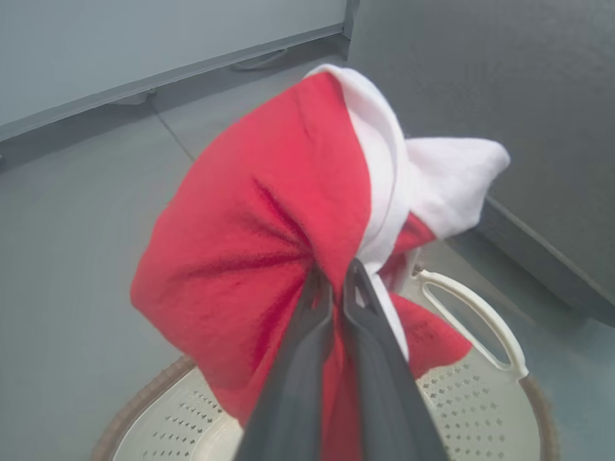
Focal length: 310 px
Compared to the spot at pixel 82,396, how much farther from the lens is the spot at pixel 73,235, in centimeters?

11.7 centimetres

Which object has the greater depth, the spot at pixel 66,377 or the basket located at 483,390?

the spot at pixel 66,377

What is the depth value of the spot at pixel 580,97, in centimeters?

25.3 centimetres

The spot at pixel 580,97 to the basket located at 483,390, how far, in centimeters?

27.7 centimetres

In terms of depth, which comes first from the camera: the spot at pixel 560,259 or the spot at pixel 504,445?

the spot at pixel 504,445

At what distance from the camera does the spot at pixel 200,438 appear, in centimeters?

30.6 centimetres

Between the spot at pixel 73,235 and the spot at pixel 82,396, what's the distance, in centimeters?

23.1 centimetres

